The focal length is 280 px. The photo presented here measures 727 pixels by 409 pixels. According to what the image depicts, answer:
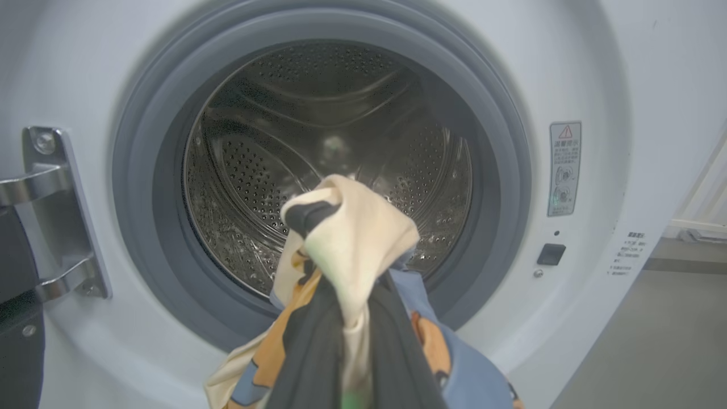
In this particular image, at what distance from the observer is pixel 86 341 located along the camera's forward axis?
0.747ft

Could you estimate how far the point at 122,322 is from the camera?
0.770ft

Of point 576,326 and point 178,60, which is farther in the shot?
point 576,326

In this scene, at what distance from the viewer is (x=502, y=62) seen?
18.3 cm

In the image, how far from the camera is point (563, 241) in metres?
0.251

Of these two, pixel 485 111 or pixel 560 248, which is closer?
pixel 485 111

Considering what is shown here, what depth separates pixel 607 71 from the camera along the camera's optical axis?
18.6 centimetres

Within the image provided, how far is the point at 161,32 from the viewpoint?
159mm

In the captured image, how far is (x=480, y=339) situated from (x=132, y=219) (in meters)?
0.335

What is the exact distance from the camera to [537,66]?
0.186 meters

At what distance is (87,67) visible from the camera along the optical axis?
0.161 m

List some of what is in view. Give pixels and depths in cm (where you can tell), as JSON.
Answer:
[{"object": "gasket", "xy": [500, 171], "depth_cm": 21.5}, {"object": "drum", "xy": [341, 124]}, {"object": "door", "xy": [17, 352]}, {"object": "red triangle", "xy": [565, 133], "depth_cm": 21.0}]

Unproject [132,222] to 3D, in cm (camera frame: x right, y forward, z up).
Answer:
(-17.3, 20.2, -1.8)

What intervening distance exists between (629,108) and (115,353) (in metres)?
0.465

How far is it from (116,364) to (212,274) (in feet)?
0.357

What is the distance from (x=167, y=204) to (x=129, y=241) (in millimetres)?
38

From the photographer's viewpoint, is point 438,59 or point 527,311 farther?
point 527,311

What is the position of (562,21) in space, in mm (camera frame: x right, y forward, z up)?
(128, 174, 114)
